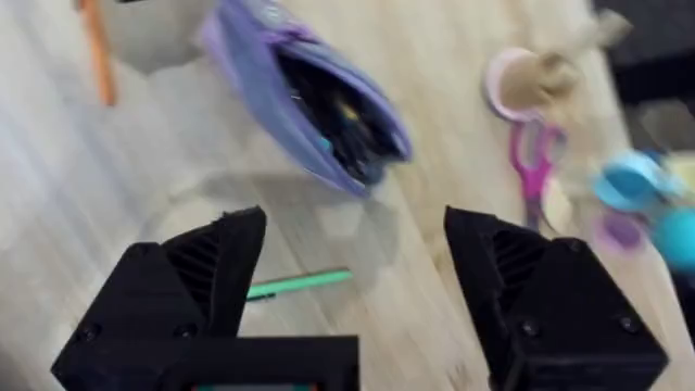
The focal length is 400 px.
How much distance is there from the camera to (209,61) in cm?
37.6

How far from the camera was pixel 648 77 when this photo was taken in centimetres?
123.3

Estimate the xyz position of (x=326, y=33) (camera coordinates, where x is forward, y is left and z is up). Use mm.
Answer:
(403, 26, 159)

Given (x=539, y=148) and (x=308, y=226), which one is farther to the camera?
(x=539, y=148)

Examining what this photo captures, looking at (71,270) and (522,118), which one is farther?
(522,118)

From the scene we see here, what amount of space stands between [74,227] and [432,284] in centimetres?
36.6

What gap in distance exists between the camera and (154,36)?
36.2 centimetres

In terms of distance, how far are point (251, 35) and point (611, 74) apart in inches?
56.50

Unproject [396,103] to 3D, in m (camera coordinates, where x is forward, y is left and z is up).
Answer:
(0.430, -0.048, 0.093)

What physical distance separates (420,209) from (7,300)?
40.0 cm

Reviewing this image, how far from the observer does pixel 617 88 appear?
1.33 m

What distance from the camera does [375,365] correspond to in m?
0.45

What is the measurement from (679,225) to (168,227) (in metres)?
0.46

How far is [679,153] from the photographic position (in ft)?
4.82

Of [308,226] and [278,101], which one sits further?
[308,226]

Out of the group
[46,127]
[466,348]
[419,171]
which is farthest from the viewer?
[466,348]

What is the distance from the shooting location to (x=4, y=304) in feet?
1.14

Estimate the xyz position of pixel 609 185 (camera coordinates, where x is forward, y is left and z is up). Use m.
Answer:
(0.425, -0.275, 0.005)

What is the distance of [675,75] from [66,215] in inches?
58.63

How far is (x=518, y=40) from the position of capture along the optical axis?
1.514 feet

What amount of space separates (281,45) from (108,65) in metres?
0.17

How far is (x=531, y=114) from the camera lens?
1.510 feet

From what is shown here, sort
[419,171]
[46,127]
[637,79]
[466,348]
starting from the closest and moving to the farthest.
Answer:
1. [46,127]
2. [419,171]
3. [466,348]
4. [637,79]
